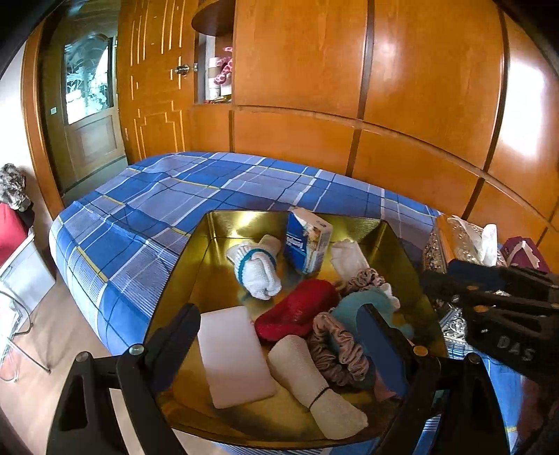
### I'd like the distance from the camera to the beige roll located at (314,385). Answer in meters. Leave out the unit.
0.141

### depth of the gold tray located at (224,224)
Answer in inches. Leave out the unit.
12.4

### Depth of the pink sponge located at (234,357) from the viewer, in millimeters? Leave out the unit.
172

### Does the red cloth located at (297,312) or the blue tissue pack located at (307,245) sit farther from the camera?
blue tissue pack

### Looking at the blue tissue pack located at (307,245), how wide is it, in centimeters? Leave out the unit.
5.4

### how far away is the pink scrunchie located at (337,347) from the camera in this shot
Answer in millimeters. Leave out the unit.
163

